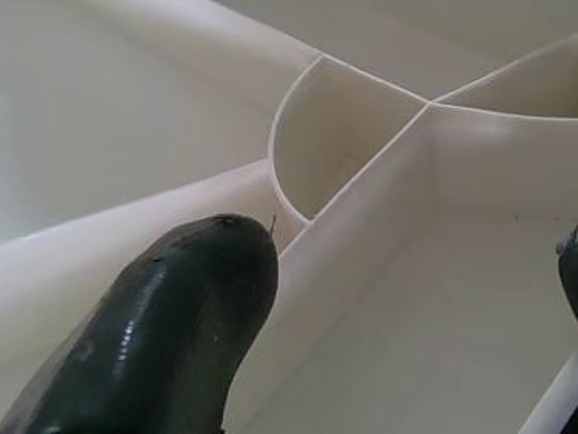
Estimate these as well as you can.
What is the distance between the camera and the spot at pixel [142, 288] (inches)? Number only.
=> 2.9
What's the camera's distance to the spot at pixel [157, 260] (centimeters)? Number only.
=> 8.0
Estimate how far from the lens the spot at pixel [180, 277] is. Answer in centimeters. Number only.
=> 7.6
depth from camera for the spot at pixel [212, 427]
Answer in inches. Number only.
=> 3.1
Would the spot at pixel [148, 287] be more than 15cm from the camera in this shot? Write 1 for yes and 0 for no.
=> 0
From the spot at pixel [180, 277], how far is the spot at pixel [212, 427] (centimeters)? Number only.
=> 1.9
